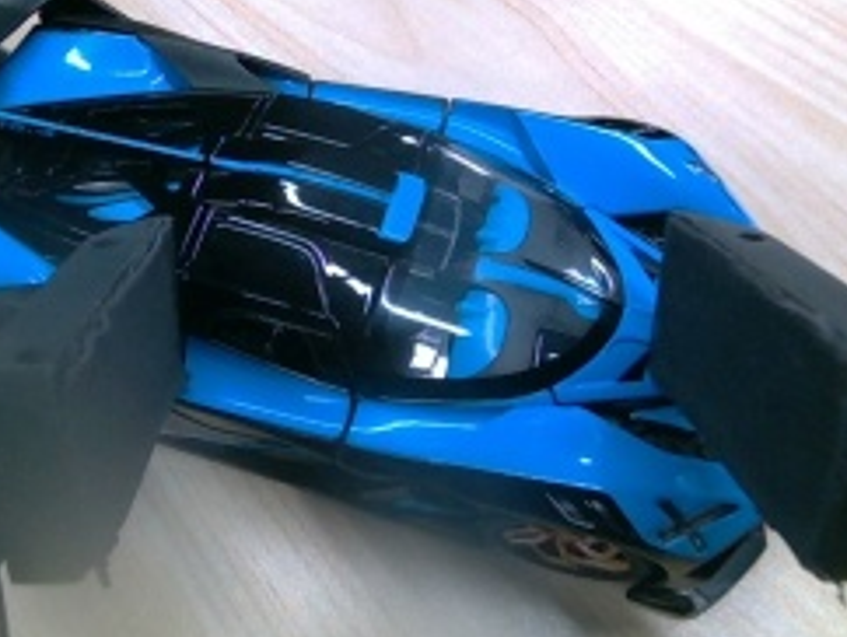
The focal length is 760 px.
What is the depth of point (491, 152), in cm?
12.2
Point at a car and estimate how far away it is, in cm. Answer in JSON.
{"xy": [418, 232], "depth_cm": 10.3}
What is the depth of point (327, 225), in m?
0.103
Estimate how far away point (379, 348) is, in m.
0.100
